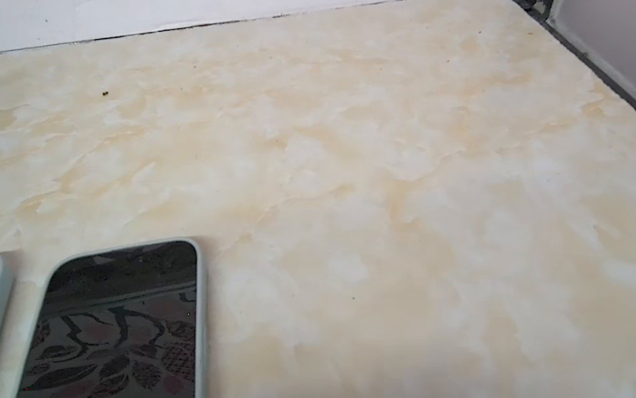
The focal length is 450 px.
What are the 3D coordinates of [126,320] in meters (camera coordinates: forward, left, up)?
(0.188, 0.083, -0.049)

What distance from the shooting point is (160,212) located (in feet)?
0.807

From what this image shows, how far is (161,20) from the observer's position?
436 millimetres

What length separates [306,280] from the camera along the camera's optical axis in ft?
0.694

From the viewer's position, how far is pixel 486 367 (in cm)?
18.1

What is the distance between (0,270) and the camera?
0.208 metres

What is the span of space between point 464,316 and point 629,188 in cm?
12.6

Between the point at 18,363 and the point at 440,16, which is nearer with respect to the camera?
the point at 18,363

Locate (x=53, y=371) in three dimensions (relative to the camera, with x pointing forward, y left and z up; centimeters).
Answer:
(17.4, 10.6, -6.5)

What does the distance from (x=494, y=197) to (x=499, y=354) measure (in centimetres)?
8.8

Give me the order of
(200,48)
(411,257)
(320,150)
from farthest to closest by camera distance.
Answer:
1. (200,48)
2. (320,150)
3. (411,257)

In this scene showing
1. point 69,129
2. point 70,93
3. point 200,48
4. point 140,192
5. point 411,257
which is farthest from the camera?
point 200,48

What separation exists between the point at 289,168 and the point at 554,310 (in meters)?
0.152

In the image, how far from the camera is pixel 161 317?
188 mm

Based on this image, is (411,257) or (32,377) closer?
(32,377)

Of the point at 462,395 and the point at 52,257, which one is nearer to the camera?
the point at 462,395

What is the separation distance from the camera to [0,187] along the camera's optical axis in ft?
0.867

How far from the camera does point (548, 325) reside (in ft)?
0.631

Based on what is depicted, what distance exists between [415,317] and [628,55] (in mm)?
297

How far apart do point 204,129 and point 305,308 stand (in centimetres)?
14.9

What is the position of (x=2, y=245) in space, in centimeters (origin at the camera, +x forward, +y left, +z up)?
(23.3, 17.0, -2.3)

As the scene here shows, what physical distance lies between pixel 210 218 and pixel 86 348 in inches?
3.39

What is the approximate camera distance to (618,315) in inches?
7.67
